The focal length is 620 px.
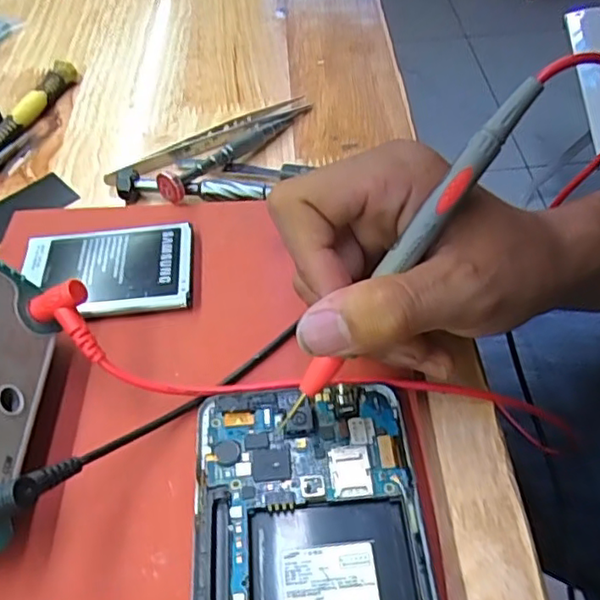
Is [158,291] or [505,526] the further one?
[158,291]

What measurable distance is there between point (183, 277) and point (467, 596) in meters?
0.172

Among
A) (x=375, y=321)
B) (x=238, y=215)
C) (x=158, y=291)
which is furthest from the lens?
(x=238, y=215)

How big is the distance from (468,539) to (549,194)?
1.321 metres

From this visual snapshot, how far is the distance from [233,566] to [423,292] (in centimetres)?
10.8

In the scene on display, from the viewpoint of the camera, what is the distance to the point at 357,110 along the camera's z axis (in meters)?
0.389

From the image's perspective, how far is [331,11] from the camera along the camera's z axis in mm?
485

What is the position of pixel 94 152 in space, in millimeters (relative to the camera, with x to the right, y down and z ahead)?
(-122, -88, 370)

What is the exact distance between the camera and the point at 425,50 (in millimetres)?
1942

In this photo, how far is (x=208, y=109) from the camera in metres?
0.390

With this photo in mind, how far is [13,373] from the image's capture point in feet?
0.737

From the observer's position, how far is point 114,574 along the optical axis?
0.686 ft

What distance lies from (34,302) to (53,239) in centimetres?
7.1

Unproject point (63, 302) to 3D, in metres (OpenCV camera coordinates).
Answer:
(-0.089, 0.001, 0.234)

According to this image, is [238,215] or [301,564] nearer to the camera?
[301,564]

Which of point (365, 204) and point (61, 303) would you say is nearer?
point (365, 204)

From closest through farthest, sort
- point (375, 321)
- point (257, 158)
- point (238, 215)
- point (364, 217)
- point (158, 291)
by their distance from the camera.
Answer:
point (375, 321) < point (364, 217) < point (158, 291) < point (238, 215) < point (257, 158)

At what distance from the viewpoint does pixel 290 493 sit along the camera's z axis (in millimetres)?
217

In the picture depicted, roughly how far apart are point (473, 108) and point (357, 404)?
6.418 feet

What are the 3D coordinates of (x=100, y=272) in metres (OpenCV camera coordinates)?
(-0.091, -0.013, 0.284)

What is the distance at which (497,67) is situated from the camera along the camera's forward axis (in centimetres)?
205.4

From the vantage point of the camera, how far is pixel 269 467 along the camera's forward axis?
0.736ft

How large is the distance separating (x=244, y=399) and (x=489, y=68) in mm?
2059
